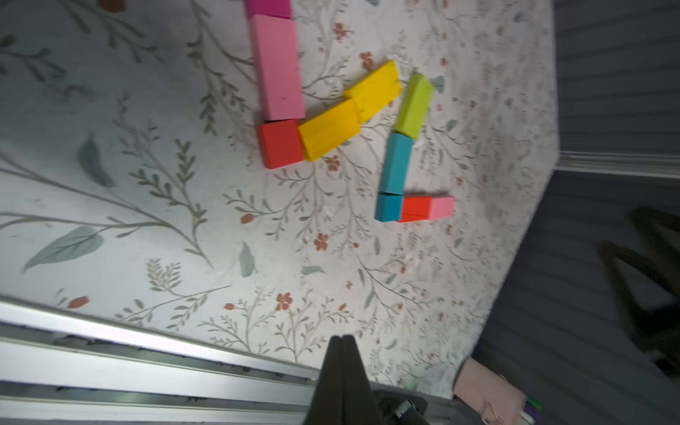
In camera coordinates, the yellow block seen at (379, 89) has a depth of 223 millimetres.
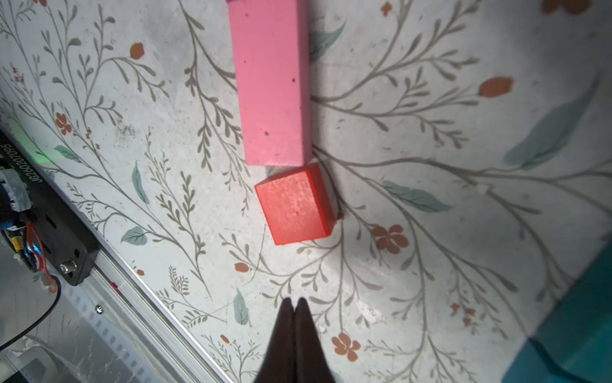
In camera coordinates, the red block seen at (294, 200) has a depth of 96 millimetres.
